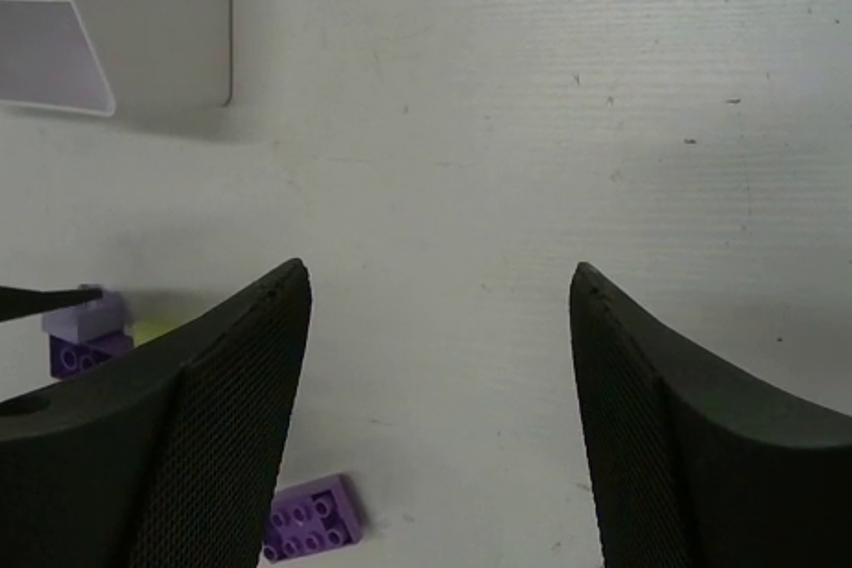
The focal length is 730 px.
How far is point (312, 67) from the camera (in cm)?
35.1
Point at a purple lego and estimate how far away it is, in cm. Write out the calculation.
Pixel: (314, 515)
Edge pixels: (297, 487), (315, 551)
Size in pixels = √((315 − 297)² + (551 − 487)²) = 66 px
Actual size ≈ 3.4 cm
Depth = focal length × actual size ÷ size in pixels = 730 × 3.4 ÷ 66 = 37.6 cm
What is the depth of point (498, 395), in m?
0.334
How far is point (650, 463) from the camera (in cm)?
8.3
